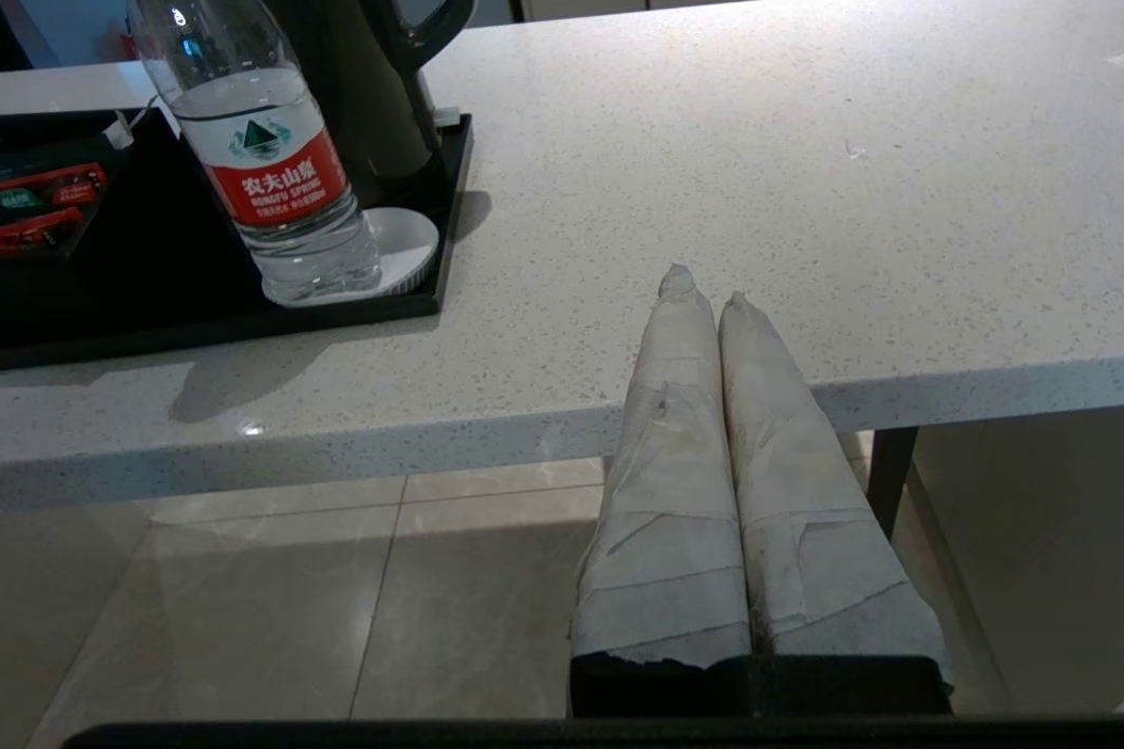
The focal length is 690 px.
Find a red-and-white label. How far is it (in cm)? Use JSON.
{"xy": [267, 153], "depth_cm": 33.0}
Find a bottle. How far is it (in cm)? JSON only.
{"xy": [214, 51], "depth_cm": 30.3}
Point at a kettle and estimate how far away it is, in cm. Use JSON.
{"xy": [367, 51], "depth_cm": 40.8}
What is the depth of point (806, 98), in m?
0.564
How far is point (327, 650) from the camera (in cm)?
118.3
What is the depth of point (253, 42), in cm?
31.1
